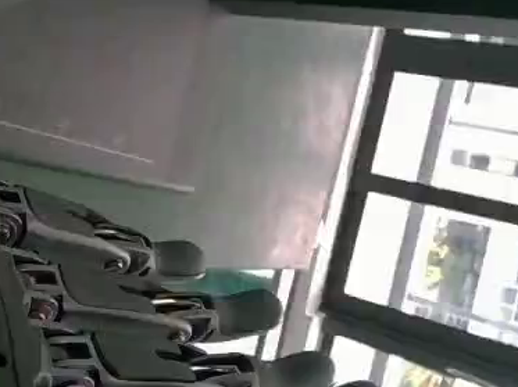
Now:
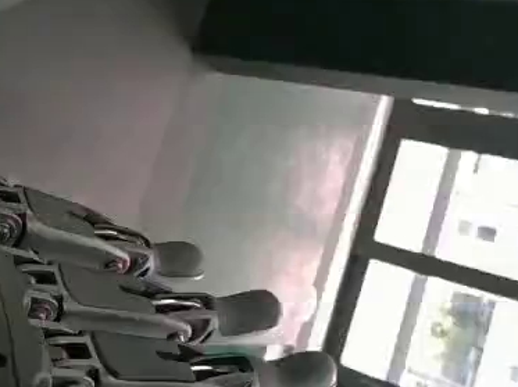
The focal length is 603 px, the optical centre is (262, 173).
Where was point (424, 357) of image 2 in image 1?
[423, 283]
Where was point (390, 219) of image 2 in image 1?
[384, 152]
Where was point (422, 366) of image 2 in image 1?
[422, 292]
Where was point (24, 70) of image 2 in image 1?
[64, 22]
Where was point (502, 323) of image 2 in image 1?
[496, 248]
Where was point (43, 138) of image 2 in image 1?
[84, 84]
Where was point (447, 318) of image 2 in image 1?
[444, 246]
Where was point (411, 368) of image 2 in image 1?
[411, 294]
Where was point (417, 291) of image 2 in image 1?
[414, 221]
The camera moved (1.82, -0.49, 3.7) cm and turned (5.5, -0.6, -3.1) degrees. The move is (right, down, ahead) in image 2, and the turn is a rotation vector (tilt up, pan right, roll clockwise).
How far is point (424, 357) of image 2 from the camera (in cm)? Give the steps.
Same point in image 1: (423, 283)
Lens distortion: small
Corrected for the turn = (423, 283) rotated by (-5.5, 0.6, 3.1) degrees = (426, 353)
Shift in y = 353 - 357 = -4 px, too small to triangulate
Depth by eye ≈ 237.3 cm
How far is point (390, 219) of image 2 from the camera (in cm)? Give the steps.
Same point in image 1: (384, 152)
Lens distortion: small
Corrected for the turn = (384, 152) rotated by (-5.5, 0.6, 3.1) degrees = (390, 217)
Shift in y = 217 - 219 = -2 px, too small to triangulate
Depth by eye ≈ 256.9 cm
